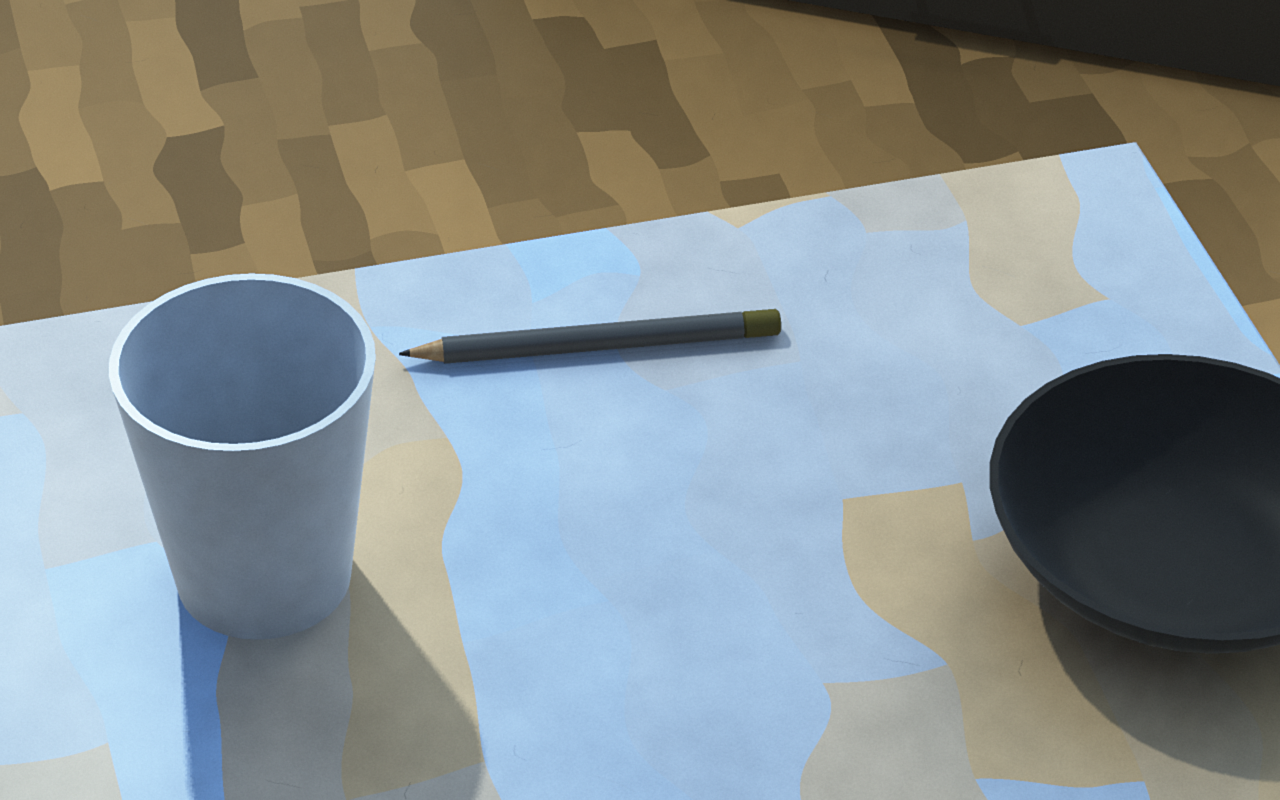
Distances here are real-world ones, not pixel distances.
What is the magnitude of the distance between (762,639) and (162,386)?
215 millimetres

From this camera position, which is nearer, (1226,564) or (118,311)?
(1226,564)

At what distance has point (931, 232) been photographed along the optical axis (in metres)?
1.15

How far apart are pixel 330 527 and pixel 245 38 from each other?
4.530 ft

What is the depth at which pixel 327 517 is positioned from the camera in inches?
37.43

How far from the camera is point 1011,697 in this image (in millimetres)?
969

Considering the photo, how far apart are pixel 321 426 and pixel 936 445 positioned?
0.25m

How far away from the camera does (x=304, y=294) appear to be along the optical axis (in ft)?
3.17

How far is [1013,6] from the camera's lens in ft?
7.40

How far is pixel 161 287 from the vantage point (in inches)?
81.33

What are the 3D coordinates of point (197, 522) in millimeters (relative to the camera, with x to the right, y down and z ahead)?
(-140, 39, 939)

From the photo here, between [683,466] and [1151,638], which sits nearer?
[1151,638]

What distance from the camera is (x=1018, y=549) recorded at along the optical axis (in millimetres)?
971

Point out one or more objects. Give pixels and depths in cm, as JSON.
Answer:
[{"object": "bowl", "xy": [1151, 498], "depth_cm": 103.3}]

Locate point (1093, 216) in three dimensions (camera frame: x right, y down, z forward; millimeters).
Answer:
(176, -71, 1154)

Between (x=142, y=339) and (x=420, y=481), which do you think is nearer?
(x=142, y=339)

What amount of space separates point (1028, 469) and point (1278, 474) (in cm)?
8.9

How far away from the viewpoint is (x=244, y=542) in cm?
94.2
